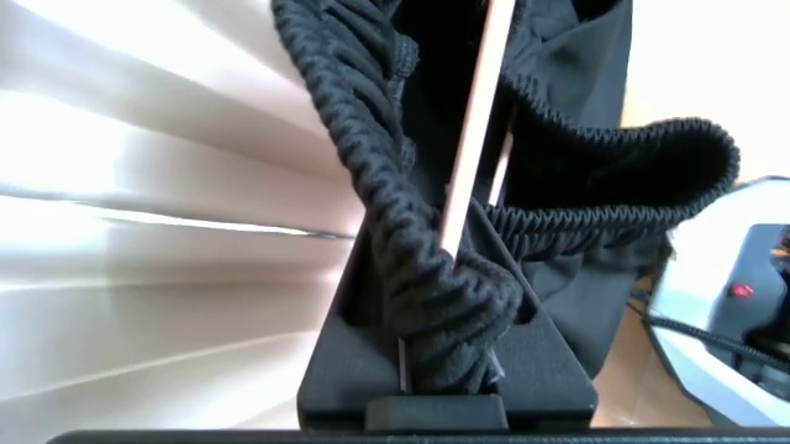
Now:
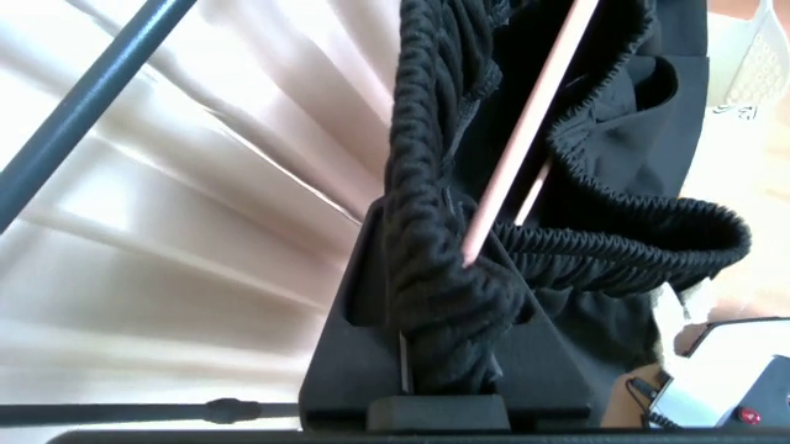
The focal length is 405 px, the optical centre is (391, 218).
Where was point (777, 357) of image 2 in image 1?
[757, 226]
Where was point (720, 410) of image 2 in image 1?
[712, 295]
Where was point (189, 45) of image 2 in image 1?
out of view
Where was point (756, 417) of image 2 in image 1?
[747, 290]
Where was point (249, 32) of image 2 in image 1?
[60, 85]
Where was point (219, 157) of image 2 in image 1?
[99, 243]
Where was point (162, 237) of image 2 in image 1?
[71, 359]
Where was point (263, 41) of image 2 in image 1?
[86, 88]
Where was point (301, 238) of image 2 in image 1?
[245, 277]
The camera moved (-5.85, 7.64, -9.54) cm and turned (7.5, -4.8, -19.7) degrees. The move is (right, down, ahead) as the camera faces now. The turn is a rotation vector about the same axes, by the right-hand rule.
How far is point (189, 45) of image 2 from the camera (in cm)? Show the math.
Same point in image 1: out of view, so can't triangulate
Depth ≈ 52.8 cm
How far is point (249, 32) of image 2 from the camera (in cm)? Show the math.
Same point in image 1: (60, 85)
Lens distortion: small
Corrected for the turn = (60, 85) rotated by (-7.5, 4.8, 19.7) degrees = (174, 60)
Parallax in x = 174 - 249 = -75 px
Pixels from centre = 174 - 391 = -217 px
Depth = (focal length * move right - pixels from centre * move ahead) / parallax = (405 * (-5.85) - (-217) * (-9.54)) / (-75) = (-2369.25 - 2070.18) / (-75) = -4439.43 / (-75) = 59.2 cm
